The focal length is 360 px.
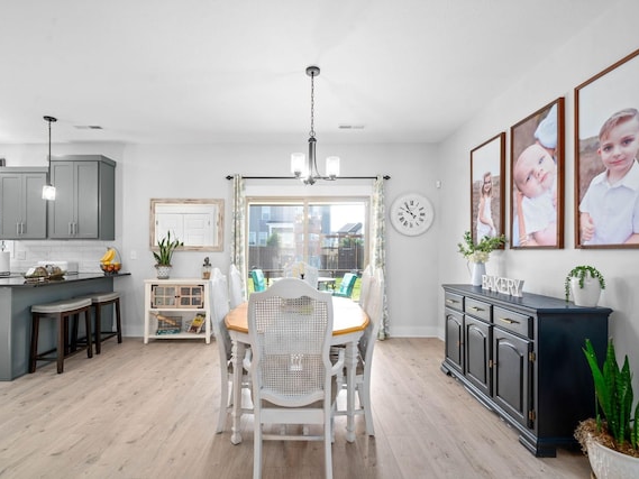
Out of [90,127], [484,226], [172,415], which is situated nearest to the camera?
[172,415]

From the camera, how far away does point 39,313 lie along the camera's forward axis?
11.9ft

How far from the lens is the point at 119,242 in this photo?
17.0 ft

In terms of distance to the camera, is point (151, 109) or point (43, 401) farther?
point (151, 109)

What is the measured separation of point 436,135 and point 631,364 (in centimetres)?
344

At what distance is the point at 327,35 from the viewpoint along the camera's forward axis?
2.53 meters

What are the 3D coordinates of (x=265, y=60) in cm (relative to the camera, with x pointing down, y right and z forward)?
(-143, -43, 288)

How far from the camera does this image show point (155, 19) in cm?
237

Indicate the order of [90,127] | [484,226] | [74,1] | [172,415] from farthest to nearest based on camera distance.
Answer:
[90,127] → [484,226] → [172,415] → [74,1]

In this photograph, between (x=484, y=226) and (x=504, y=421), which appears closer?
(x=504, y=421)

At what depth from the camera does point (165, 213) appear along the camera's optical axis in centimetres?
518

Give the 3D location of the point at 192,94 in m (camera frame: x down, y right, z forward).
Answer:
(-1.42, -1.24, 3.54)

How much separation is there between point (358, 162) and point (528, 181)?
2.54 meters

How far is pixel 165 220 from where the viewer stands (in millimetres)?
5175

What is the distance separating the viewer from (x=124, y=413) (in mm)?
2725

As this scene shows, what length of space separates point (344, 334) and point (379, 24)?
2.04m

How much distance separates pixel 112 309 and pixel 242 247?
6.74 ft

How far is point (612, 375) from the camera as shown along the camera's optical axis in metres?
1.77

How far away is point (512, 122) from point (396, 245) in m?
2.28

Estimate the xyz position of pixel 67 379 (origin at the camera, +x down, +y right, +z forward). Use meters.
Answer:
(1.33, -2.38, 3.43)

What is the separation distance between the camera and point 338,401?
293 cm

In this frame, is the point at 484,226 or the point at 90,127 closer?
the point at 484,226

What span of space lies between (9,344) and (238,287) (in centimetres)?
229
